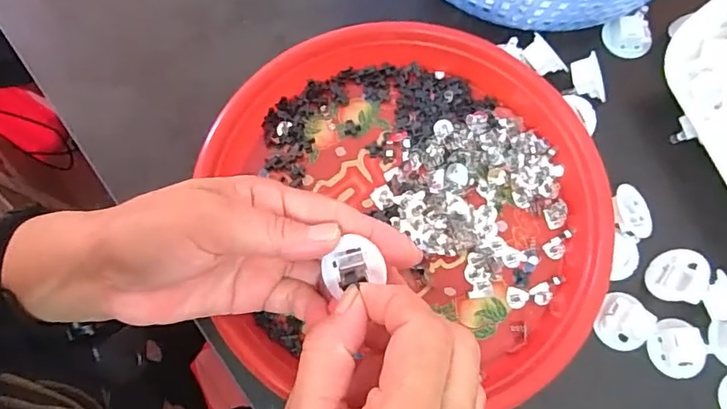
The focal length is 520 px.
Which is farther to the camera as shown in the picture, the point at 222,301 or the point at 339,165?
the point at 339,165

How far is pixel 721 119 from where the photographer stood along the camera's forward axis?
1.052 ft

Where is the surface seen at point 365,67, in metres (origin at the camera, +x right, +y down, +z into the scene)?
(0.001, -0.092, 0.348)

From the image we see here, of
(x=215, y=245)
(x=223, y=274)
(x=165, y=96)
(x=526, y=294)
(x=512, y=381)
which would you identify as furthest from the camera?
(x=165, y=96)

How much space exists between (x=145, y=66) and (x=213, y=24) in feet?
0.188

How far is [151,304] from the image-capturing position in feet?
0.779

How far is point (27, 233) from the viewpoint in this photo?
23.7cm

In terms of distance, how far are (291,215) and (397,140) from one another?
121mm

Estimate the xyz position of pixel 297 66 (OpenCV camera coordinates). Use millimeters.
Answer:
(-43, -89, 331)

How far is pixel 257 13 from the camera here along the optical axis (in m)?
0.368

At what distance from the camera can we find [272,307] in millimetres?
261

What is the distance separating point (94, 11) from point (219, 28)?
0.093 meters

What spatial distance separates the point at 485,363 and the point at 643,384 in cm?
9.7

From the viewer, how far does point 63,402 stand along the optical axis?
30.0 cm

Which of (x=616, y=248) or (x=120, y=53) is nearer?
(x=616, y=248)

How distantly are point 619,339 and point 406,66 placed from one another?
0.215 meters

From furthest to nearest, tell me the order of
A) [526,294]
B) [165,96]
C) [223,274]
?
[165,96]
[526,294]
[223,274]

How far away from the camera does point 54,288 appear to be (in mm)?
235

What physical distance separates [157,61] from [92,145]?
74 millimetres

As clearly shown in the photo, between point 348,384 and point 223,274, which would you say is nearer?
point 348,384

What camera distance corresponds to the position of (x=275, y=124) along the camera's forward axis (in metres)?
0.337

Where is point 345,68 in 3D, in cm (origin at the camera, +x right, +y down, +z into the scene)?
(-1.2, -9.1, 34.6)

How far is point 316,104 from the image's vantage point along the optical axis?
343 millimetres
